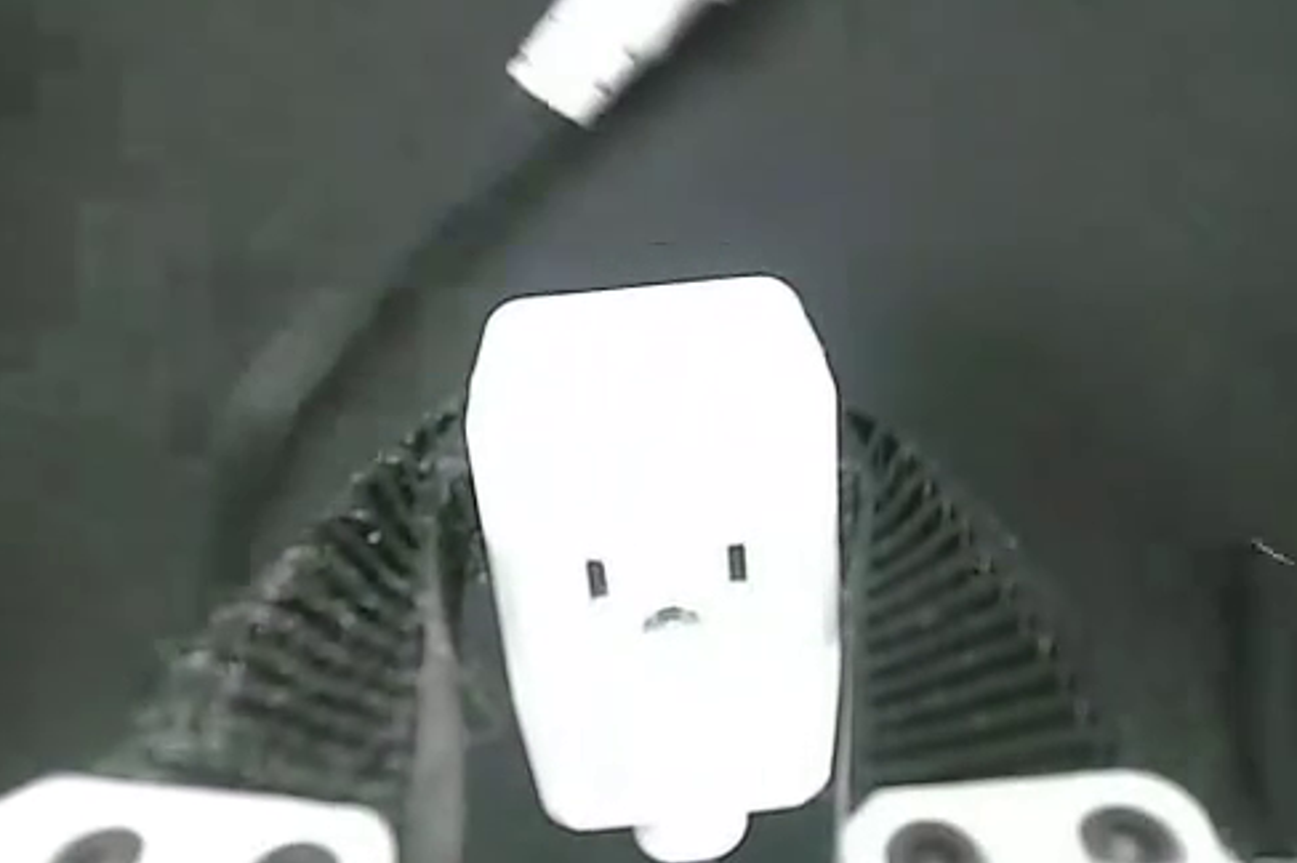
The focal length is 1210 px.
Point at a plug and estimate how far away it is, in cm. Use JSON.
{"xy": [651, 427], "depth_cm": 10.9}
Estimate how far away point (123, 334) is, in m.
0.205
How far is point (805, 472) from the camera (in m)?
0.112
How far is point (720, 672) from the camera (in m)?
0.120
